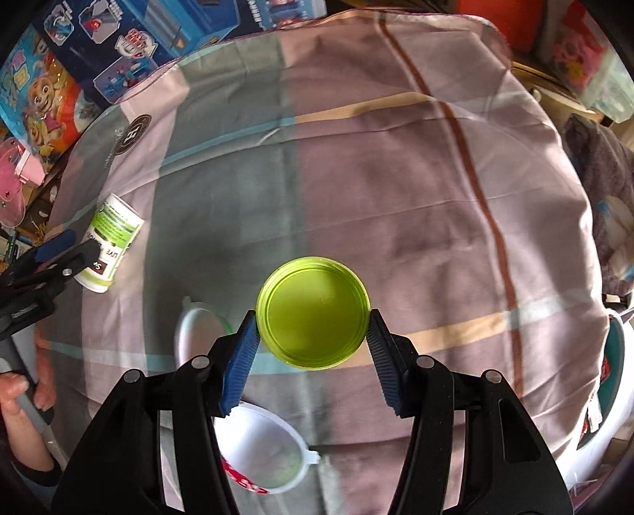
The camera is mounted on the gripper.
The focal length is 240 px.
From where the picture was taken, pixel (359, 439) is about 12.5cm away.
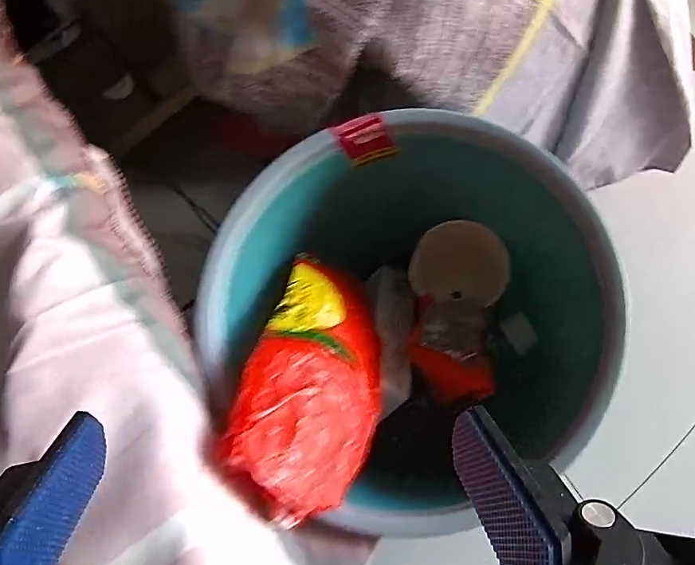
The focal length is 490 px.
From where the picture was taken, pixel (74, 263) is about 21.3cm away.
